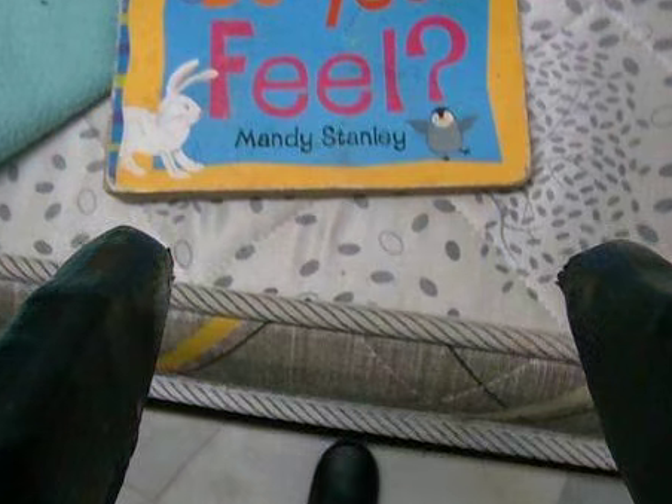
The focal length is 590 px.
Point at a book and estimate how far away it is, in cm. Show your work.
Location: (320, 37)
Edges: (118, 40), (521, 40)
Apparent size = 521 - 118 = 403 px
Actual size ~ 18.6 cm
Distance = focal length * actual size / apparent size = 590 * 18.6 / 403 = 27.2 cm
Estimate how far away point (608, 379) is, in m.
0.086
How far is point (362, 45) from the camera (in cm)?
26.7
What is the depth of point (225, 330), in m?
0.260
